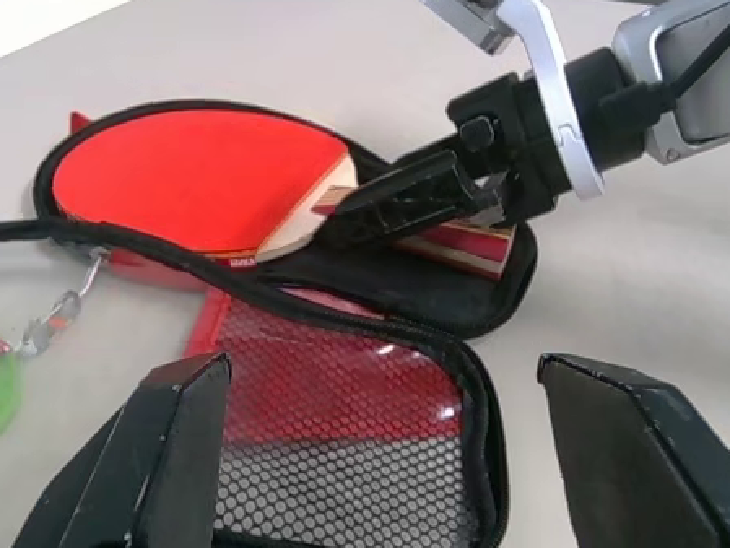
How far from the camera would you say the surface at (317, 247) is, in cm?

About 31.4 centimeters.

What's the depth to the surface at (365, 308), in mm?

About 276 millimeters.

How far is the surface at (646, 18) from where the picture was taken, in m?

About 0.247 meters.

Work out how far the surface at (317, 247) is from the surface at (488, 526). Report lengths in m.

About 0.161 meters.

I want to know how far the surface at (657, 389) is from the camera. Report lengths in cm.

About 8.0 centimeters.

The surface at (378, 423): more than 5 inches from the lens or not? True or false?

True.

